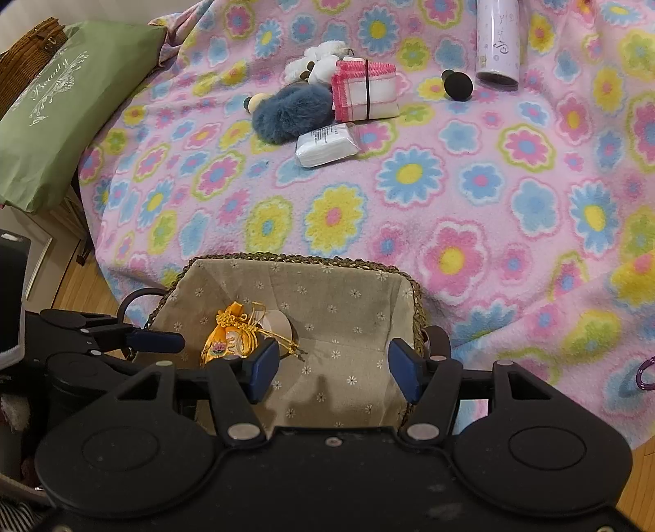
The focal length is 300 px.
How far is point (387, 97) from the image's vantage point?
305 mm

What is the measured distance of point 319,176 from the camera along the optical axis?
0.973 feet

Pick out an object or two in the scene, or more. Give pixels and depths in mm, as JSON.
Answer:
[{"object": "pale purple can", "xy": [497, 41], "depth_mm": 269}, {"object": "basket", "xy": [295, 258], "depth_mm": 268}, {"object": "pink-edged folded cloth", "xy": [364, 90], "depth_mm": 302}, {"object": "black-tipped sponge", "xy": [458, 83], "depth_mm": 310}, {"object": "white plush", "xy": [318, 67], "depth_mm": 339}, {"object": "beige-tipped sponge", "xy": [257, 102], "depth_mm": 372}]

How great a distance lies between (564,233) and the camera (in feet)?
0.68

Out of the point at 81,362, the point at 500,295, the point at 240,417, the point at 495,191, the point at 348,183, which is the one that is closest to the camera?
the point at 240,417

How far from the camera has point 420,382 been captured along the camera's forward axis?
0.09m

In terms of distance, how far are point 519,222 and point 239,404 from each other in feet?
0.82

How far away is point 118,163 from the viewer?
16.85 inches

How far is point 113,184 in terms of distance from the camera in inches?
16.06

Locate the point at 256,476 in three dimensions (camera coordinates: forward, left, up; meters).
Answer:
(0.044, 0.014, -0.036)

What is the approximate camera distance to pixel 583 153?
0.738 feet

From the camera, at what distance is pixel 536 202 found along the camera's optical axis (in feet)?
0.74

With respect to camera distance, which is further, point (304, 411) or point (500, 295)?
point (304, 411)

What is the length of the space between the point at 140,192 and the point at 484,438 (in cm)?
49.1

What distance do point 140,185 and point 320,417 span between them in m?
0.41

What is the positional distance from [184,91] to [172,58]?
141 millimetres

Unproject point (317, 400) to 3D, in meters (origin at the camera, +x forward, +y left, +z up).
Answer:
(0.266, 0.016, -0.119)

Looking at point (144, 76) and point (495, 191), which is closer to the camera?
point (495, 191)
